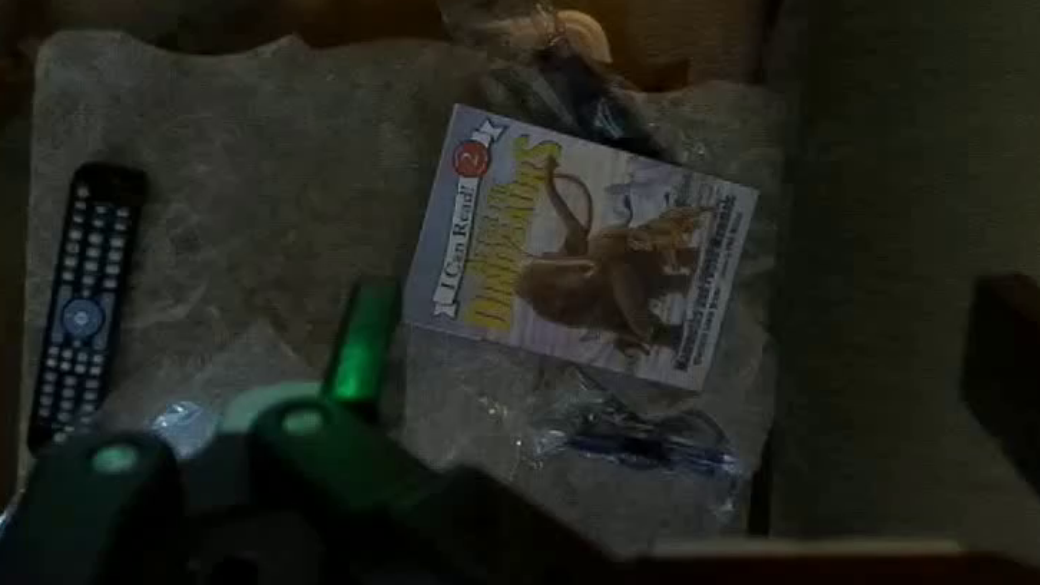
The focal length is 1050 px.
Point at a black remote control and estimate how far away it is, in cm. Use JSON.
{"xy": [108, 191], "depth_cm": 71.4}
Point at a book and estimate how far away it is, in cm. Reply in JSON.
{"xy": [579, 241], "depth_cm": 74.1}
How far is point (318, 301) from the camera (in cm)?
75.4
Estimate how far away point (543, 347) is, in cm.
74.1
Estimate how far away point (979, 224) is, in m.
0.635
